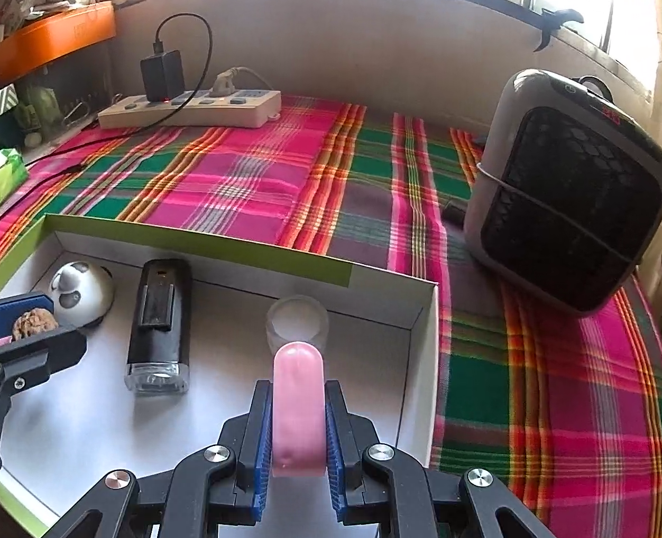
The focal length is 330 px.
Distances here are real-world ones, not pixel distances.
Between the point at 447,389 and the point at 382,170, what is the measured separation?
198mm

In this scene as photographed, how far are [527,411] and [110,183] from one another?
1.158ft

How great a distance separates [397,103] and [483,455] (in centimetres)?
44.3

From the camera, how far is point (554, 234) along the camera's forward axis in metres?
0.15

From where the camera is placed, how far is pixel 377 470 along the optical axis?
70 mm

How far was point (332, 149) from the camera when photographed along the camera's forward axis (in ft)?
0.98

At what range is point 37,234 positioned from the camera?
149mm

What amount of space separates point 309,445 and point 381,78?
0.46 meters

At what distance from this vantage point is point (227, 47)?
402 mm

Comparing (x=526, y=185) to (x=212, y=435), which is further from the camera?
(x=526, y=185)

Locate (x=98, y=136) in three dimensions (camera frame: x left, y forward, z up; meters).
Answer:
(0.308, 0.336, 0.197)

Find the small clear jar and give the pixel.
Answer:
[296,319]

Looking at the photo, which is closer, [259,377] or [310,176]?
[259,377]

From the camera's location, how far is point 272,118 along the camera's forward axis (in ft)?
1.13

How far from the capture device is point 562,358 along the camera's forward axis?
157 millimetres

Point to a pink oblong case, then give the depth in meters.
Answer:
(299, 404), 0.100 meters

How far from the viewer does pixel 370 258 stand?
19.4 cm

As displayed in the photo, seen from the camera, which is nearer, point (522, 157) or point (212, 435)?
point (212, 435)

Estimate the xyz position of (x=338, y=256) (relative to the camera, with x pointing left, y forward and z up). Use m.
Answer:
(-0.005, 0.193, 0.007)
